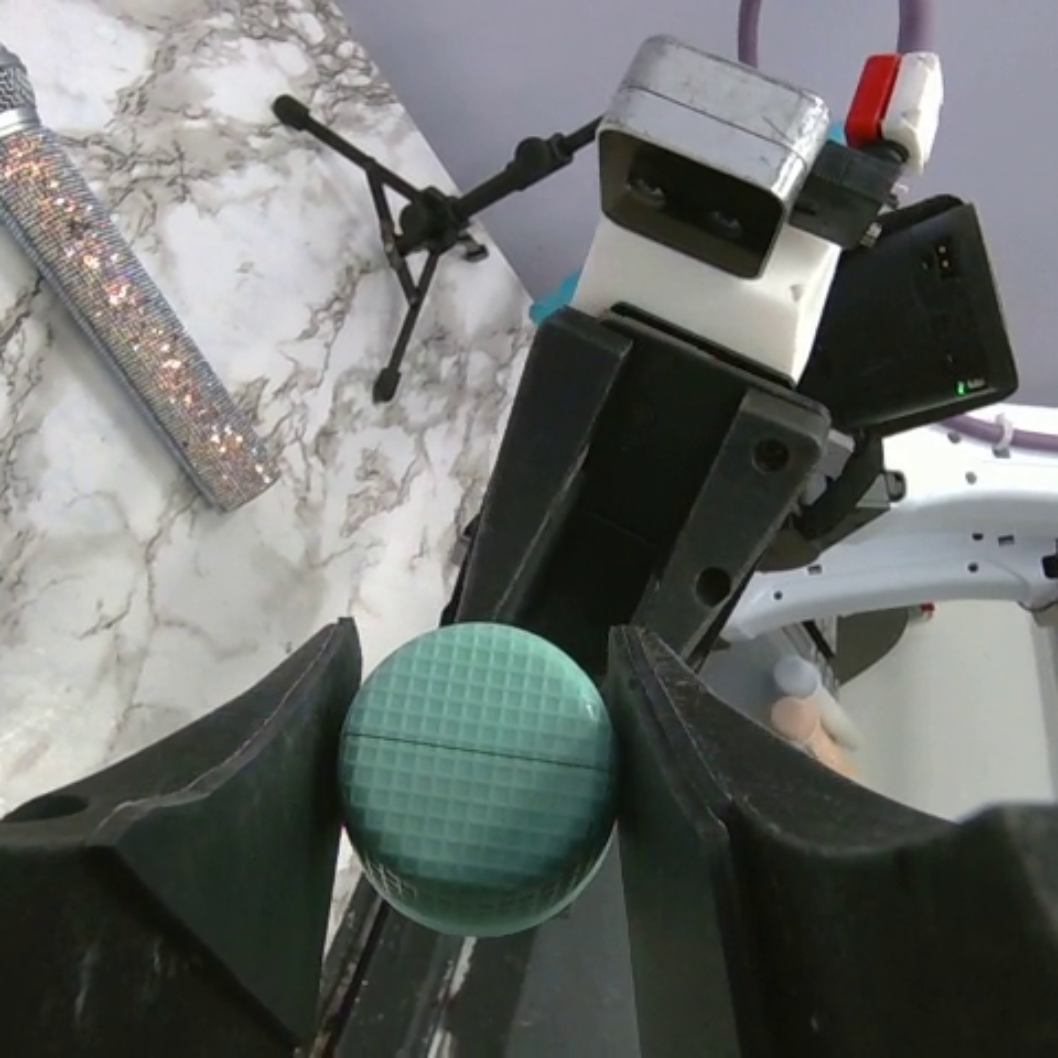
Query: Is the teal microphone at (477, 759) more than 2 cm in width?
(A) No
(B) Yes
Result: B
